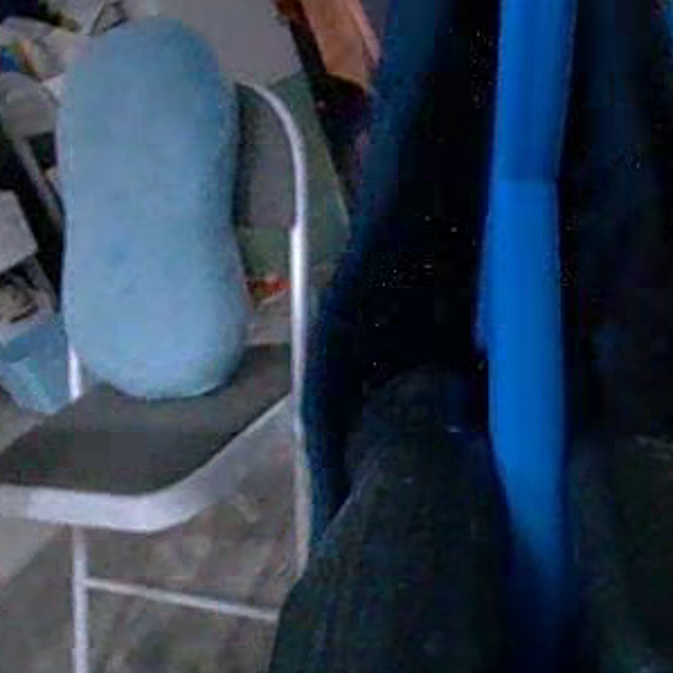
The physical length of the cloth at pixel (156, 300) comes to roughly 43 cm.
